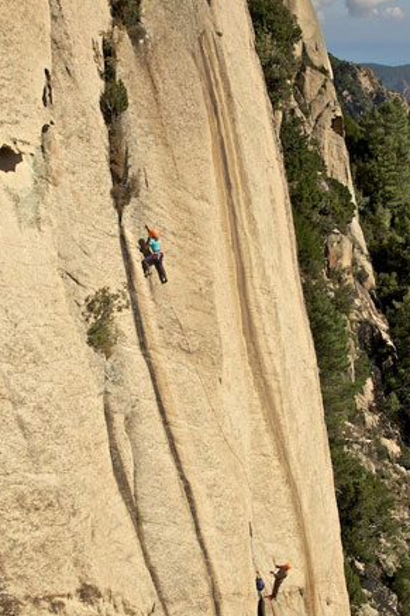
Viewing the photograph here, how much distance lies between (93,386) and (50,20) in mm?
7793

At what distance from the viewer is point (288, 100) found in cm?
3689

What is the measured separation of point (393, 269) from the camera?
4666 centimetres

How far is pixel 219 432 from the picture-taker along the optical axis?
15646 mm

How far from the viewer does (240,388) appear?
1741cm

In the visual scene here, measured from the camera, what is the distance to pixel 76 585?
422 inches

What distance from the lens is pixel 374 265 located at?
47341 millimetres

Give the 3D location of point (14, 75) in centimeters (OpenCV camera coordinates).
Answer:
(-354, -433, 1198)

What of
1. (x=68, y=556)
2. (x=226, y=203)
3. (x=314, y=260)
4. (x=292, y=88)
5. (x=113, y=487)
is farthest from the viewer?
(x=292, y=88)

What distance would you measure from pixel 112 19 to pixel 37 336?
929 cm

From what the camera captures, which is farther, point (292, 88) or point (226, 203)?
point (292, 88)

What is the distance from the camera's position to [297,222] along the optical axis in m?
30.7

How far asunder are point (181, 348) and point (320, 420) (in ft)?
27.7

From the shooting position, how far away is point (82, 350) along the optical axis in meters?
12.6

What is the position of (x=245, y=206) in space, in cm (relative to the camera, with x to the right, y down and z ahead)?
(126, -310, 1910)

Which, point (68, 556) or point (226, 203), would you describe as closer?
point (68, 556)

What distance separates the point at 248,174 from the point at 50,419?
1123cm

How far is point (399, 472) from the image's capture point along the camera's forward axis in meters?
36.3

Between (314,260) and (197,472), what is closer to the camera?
(197,472)

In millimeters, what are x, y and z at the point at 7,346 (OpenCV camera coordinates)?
(-3369, 659, 10698)

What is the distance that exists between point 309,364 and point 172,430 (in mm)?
8337

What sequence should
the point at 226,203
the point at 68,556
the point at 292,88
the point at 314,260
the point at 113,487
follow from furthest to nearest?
the point at 292,88 > the point at 314,260 > the point at 226,203 > the point at 113,487 > the point at 68,556

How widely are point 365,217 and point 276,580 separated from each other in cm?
3718
